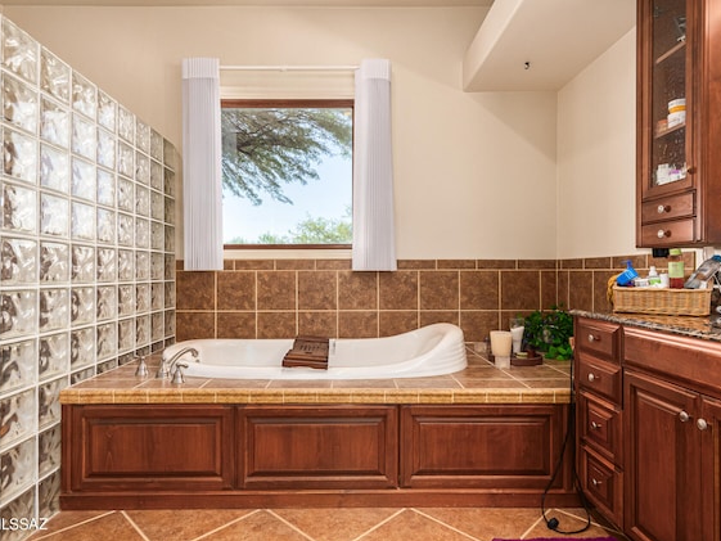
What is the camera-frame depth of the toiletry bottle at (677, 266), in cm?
195.0
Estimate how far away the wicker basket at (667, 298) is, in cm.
179.0
